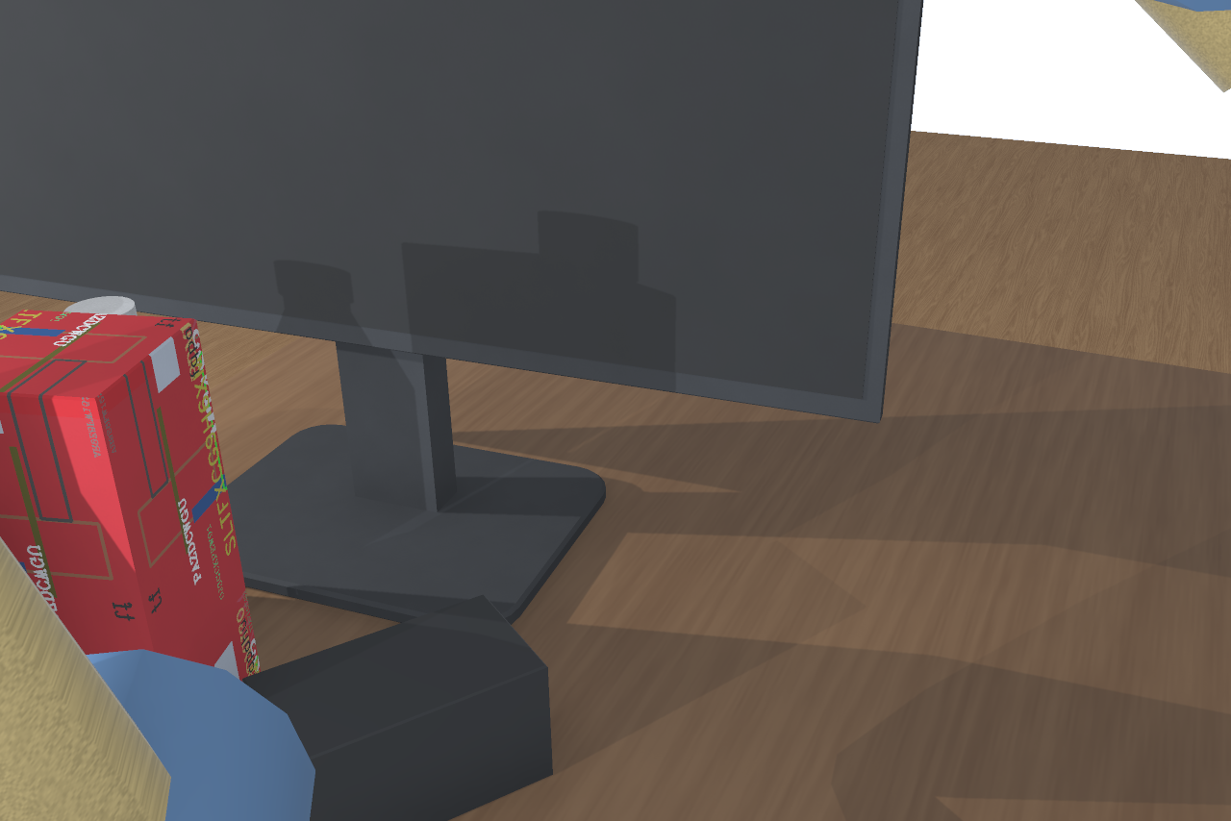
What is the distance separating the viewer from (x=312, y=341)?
0.95 metres

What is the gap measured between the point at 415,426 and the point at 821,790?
300 mm

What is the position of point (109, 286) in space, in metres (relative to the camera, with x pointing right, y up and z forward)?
(-0.295, 0.072, 0.696)

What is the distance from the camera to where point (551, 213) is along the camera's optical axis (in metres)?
0.57

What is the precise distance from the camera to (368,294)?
63.2cm

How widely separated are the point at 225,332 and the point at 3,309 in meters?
0.64

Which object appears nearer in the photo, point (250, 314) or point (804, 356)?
point (804, 356)

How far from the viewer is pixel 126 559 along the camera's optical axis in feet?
1.38

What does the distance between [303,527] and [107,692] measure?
0.43m

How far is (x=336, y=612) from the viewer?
62.5cm

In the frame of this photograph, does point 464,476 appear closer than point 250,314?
No

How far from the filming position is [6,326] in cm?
45.0

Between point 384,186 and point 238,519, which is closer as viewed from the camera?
point 384,186

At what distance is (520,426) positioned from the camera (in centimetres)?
81.2

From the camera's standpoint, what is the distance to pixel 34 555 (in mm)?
427

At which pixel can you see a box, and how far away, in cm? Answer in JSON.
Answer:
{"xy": [418, 716], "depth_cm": 46.5}

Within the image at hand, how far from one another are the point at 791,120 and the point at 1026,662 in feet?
0.94

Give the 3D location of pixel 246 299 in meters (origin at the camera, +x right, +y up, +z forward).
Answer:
(-0.205, 0.062, 0.663)
